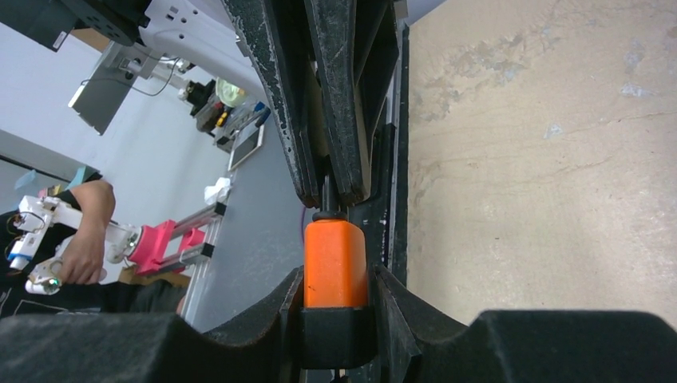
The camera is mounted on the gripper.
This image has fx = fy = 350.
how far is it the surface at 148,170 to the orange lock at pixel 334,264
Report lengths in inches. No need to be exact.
About 119 inches
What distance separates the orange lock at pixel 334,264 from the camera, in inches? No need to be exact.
About 4 inches
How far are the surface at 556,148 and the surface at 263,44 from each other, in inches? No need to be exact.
About 13 inches
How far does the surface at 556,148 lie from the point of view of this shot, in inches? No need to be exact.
About 13 inches
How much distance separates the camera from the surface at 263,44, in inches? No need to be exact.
About 4 inches
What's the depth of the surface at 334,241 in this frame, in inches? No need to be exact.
About 4 inches
